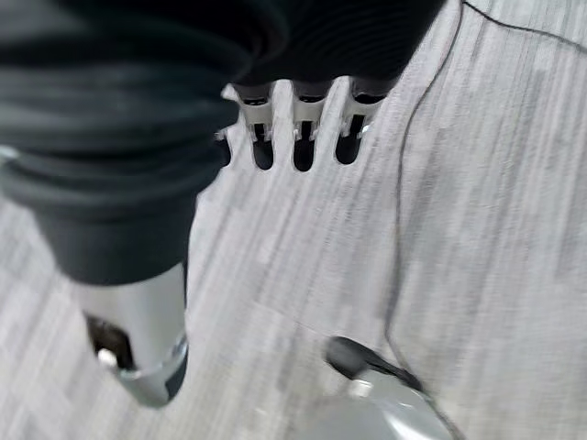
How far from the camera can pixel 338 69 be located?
0.310 feet

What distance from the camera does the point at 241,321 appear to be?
2.207 ft

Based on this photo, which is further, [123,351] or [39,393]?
[39,393]

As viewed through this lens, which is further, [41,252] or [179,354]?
[41,252]

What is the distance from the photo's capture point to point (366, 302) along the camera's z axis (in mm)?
588

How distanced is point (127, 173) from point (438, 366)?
661mm

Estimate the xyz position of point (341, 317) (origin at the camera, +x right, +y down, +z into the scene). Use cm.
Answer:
(13.1, 17.4, 59.9)

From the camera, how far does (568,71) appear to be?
23.66 inches

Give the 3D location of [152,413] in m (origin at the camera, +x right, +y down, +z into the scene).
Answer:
(-0.304, 0.436, 0.702)

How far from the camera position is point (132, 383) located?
7.6 cm

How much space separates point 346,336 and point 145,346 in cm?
57.5

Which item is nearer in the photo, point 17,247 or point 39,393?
point 39,393

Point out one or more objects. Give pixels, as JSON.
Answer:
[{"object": "wood-grain floor", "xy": [476, 183]}]

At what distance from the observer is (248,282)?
0.687 metres

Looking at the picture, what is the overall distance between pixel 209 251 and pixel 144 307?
2.270ft

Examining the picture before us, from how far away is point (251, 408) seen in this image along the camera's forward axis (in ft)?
2.054

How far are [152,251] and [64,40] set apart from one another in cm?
3.6

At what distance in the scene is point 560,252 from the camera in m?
0.535
